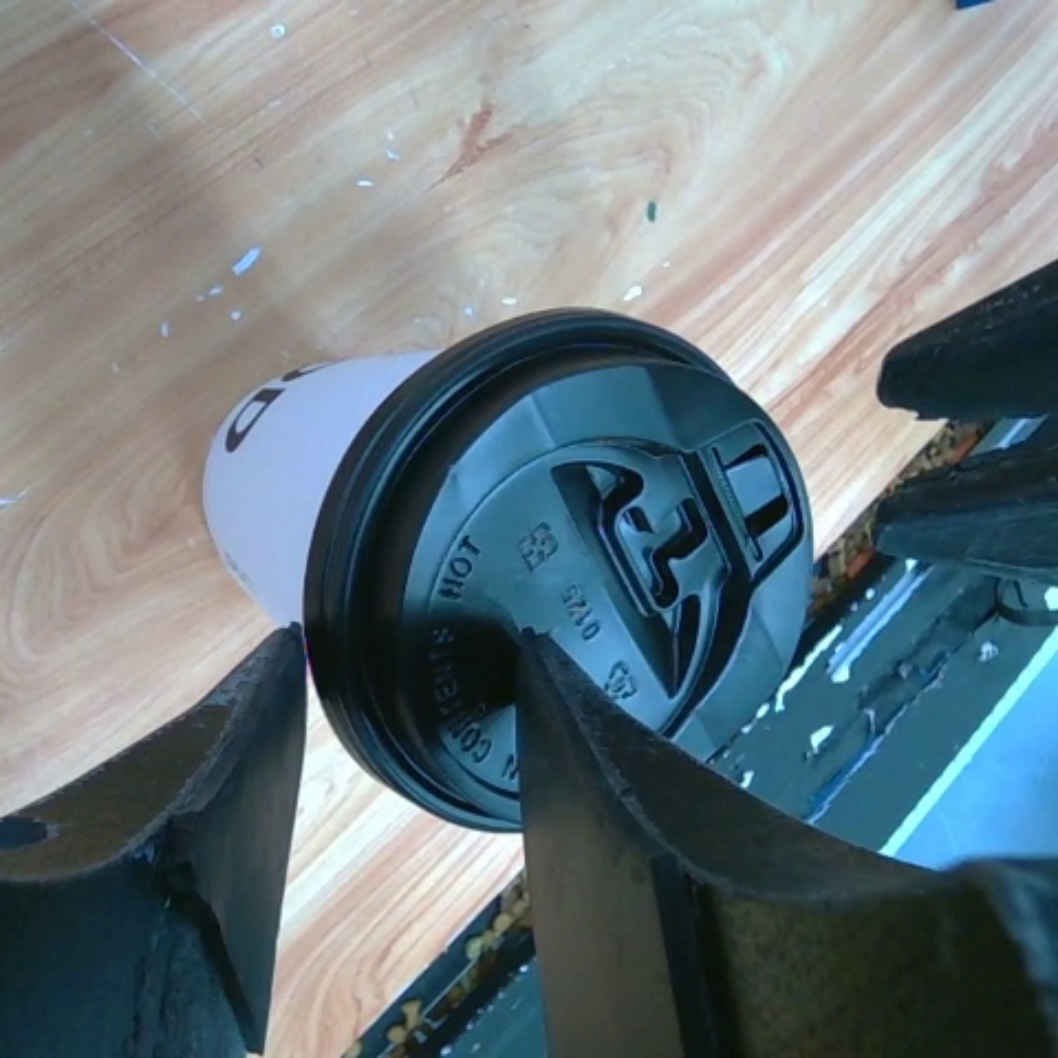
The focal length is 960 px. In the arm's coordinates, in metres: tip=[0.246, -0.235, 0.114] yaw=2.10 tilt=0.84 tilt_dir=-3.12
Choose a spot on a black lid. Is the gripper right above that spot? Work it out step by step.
Black lid: pixel (567, 501)
Where the gripper would land: (409, 649)
Error right in the image ~ 0.022 m
Error up in the image ~ 0.023 m
Image right, in the arm's axes = (cos(yaw), sin(yaw)) = (cos(2.10), sin(2.10)) = (-0.505, 0.863)
Image up, in the arm's axes = (-sin(yaw), cos(yaw)) = (-0.863, -0.505)
Move = error right * image right + error up * image up = 0.022 * (-0.505, 0.863) + 0.023 * (-0.863, -0.505) = (-0.031, 0.007) m
New position = tip + move = (0.246, -0.235) + (-0.031, 0.007) = (0.215, -0.228) m
Distance to move = sqrt((-0.031)**2 + 0.007**2) = 0.032 m
Lined up (within 0.02 m)? 0.032 >= 0.02, so no
